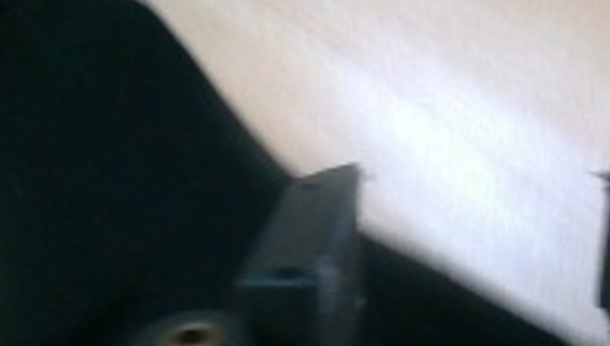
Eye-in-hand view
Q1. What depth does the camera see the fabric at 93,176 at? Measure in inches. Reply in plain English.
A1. Close to 8.0 inches.

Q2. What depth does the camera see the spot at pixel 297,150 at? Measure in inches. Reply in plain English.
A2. Close to 7.6 inches.

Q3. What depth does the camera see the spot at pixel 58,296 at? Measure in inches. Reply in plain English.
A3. Close to 7.2 inches.

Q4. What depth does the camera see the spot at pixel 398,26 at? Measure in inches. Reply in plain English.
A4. Close to 8.4 inches.

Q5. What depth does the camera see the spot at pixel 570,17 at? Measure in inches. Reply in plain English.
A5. Close to 7.9 inches.

